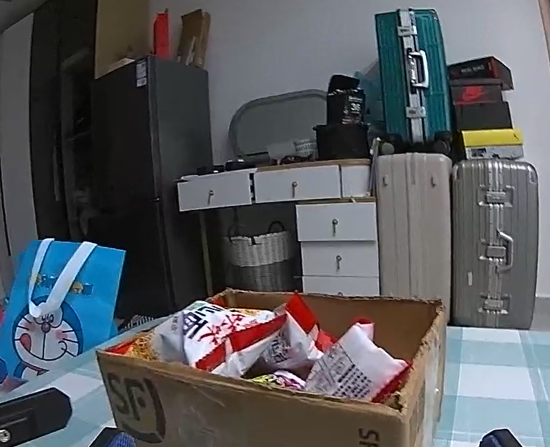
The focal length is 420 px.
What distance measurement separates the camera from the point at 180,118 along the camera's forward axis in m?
2.447

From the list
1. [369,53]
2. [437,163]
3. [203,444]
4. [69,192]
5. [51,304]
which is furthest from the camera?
[69,192]

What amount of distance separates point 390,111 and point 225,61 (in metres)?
1.272

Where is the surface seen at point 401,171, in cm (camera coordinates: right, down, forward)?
(54.9, -24.5, 177.0)

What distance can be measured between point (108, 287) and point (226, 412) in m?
0.566

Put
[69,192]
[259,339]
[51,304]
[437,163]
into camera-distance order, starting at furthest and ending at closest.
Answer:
[69,192]
[437,163]
[51,304]
[259,339]

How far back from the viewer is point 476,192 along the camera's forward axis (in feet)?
5.334

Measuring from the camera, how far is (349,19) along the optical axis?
2255 millimetres

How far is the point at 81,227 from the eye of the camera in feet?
9.128

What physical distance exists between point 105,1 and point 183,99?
109.3 centimetres

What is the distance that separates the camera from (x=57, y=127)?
285.6 centimetres

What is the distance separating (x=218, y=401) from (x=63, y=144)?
3.133 m

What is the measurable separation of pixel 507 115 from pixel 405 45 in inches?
22.48

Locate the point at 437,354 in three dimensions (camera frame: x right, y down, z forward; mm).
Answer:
(111, 86, 256)

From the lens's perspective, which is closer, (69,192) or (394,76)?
(394,76)

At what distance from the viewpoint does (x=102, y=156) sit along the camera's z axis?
2.535 meters

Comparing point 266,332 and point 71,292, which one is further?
point 71,292

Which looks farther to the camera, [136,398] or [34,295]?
[34,295]

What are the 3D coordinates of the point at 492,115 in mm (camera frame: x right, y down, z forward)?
(971, -548, 1687)

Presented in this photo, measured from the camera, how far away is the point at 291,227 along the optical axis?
7.337 ft

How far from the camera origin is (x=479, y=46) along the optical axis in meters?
1.999

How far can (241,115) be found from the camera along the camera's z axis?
8.330 ft

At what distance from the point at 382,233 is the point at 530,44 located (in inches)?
57.34
